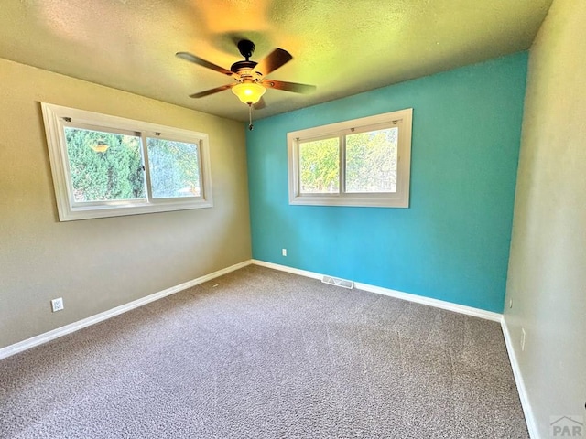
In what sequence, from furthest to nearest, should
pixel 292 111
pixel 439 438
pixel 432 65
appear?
pixel 292 111 > pixel 432 65 > pixel 439 438

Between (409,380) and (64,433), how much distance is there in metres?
2.08

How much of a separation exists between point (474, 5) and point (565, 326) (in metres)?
1.79

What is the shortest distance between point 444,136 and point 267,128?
2.40 meters

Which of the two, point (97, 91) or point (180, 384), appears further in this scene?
point (97, 91)

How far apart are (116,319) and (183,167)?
1.94 meters

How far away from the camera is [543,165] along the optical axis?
1457 mm

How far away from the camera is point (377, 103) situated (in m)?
2.76

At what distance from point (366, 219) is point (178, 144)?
263 centimetres

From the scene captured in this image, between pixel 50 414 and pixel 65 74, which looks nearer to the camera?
pixel 50 414

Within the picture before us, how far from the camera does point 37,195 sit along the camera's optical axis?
2.14 m

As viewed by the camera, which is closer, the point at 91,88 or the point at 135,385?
the point at 135,385

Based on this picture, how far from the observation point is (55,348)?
2.10 m

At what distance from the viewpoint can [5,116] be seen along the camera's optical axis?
1.95 m

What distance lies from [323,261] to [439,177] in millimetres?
1764

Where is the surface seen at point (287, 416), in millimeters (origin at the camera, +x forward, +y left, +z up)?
(1415, 29, -1143)

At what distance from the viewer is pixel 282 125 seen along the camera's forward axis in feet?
11.8

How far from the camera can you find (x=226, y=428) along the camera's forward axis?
4.45 feet

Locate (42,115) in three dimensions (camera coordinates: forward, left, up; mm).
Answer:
(2125, 2179, 904)

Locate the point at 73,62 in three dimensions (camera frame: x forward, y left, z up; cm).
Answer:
(201, 180, 129)

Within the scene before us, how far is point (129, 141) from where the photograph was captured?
2756mm

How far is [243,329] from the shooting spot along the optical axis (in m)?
2.33

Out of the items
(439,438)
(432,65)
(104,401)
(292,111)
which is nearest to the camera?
(439,438)
